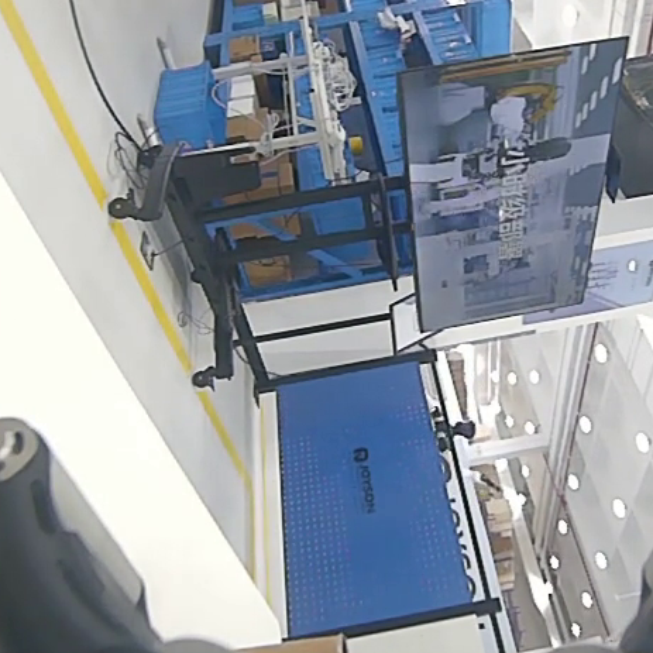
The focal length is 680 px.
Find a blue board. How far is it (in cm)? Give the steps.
Pixel: (364, 507)
Edge pixels: (332, 377), (381, 620)
Apparent size = √((381 − 332)² + (620 − 377)²) = 248 px
Real size ≈ 144.4 cm
Distance from the camera = focal length × real size / apparent size = 680 × 144.4 / 248 = 395.9 cm
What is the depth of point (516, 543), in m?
6.090
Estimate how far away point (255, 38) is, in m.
3.784
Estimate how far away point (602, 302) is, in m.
4.067
